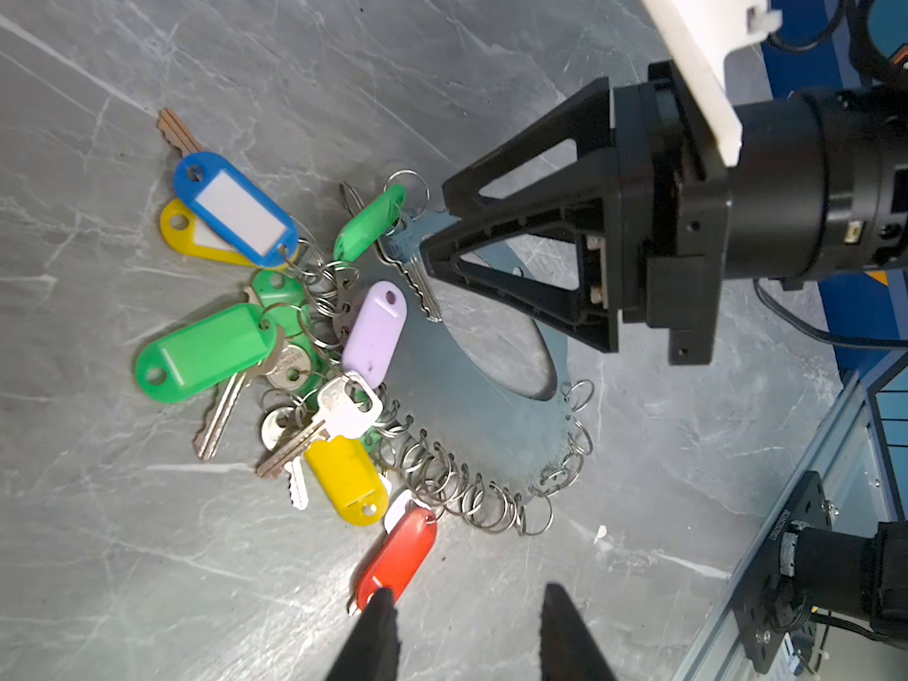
Which direction, right or left as seen in the image, should the green tag at <201, 352> be nudged to get it closer to the keys at <340, 404>? Answer: right
Which way could the red tag at <398, 557> slide in the image and risk hitting the green tag at <201, 352>, left or right? Answer: left
Turn the image a quarter turn anticlockwise: which of the keys at <340, 404> or the red tag at <398, 557> is then nearer the right-hand edge? Answer: the red tag
Suppose the keys at <340, 404> stays put and the gripper edges right from the camera's view. Does the gap between them shrink? Answer: no
